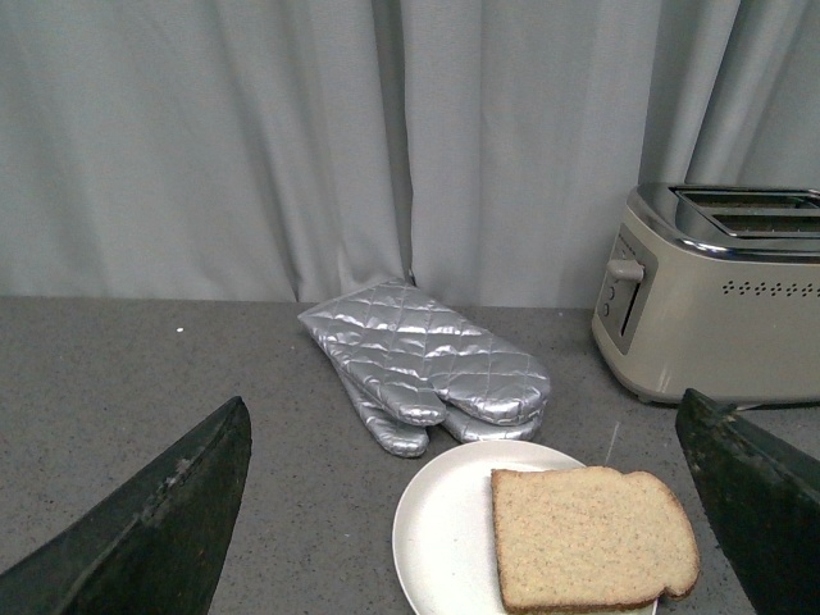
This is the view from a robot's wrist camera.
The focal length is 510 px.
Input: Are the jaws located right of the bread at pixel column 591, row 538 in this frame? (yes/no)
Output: No.
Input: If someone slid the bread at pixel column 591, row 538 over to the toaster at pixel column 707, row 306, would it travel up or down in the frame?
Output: Up.
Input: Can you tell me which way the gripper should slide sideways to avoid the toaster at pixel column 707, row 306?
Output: Left.
